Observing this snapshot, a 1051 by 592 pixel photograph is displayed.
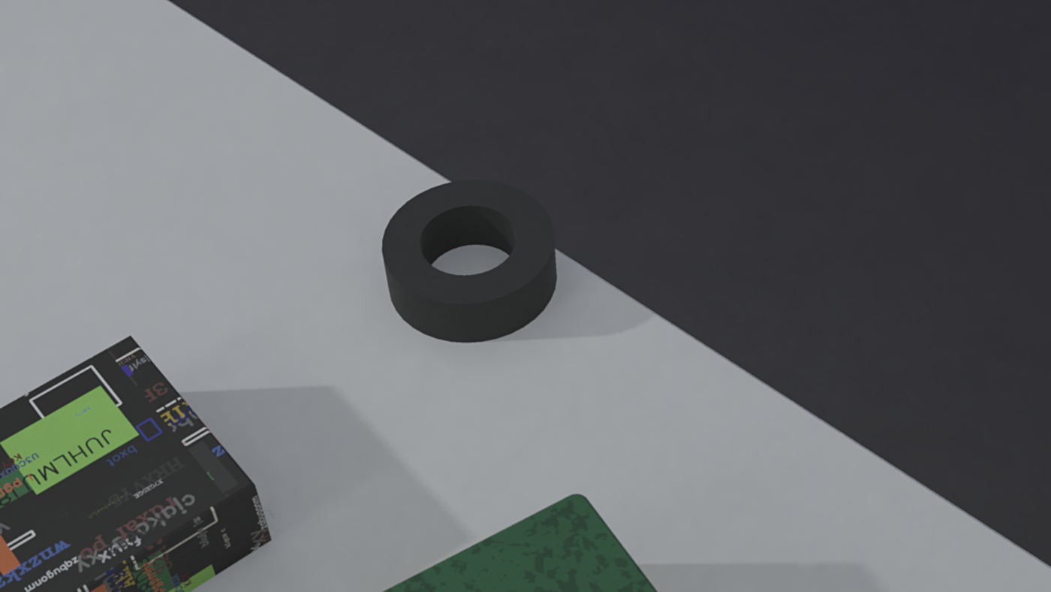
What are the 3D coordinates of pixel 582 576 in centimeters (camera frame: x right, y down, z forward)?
(1.5, 7.4, 45.3)

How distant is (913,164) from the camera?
1.81 meters

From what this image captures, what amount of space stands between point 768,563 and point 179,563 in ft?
0.56

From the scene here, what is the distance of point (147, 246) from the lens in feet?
1.96

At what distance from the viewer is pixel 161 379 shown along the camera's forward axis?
51.8 centimetres

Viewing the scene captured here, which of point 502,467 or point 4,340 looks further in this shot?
point 4,340

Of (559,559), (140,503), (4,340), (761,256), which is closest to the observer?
(559,559)

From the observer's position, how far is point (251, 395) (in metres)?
0.55

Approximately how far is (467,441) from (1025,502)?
109.0 cm

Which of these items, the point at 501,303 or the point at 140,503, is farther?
the point at 501,303

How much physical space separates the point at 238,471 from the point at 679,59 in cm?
150.9

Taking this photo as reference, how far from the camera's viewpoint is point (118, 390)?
0.52 m

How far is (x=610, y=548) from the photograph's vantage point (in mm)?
459

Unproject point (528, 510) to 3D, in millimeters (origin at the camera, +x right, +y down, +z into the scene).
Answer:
(1, 64, 513)

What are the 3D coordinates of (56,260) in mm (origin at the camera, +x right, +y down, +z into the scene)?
(-164, -12, 596)

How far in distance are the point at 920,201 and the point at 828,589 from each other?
1334 mm

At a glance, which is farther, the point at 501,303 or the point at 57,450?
the point at 501,303

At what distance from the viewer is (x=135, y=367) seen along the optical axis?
0.52 m

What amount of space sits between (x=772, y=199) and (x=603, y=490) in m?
1.30

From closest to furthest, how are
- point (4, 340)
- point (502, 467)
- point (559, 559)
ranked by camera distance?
point (559, 559) → point (502, 467) → point (4, 340)

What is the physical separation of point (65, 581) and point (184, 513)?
0.121 feet

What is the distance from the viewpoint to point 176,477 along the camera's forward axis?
49.2 centimetres

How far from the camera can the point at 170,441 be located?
0.50m
